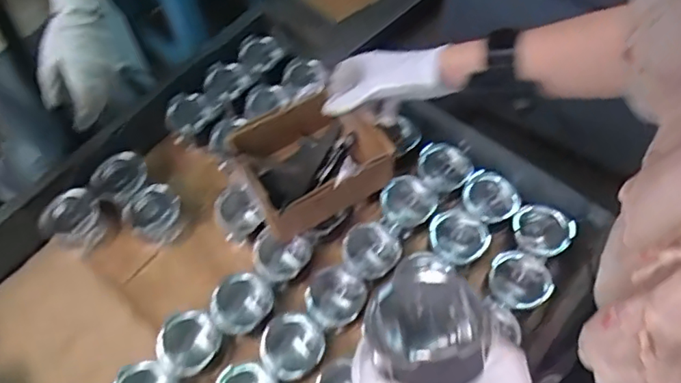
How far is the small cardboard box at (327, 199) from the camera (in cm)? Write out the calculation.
Opposite edges: (254, 197), (381, 128)
Physical size ~ 20.4 cm
Size in pixels = sqrt((381 - 254)**2 + (197 - 128)**2) = 145 px
Focal length ~ 540 px
Depth = focal length * physical size / size in pixels = 540 * 20.4 / 145 = 76.0 cm
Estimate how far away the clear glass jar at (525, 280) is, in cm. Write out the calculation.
Opposite edges: (487, 285), (555, 285)
Physical size ~ 9.7 cm
Size in pixels = 555 - 487 = 68 px
Depth = focal length * physical size / size in pixels = 540 * 9.7 / 68 = 77.0 cm
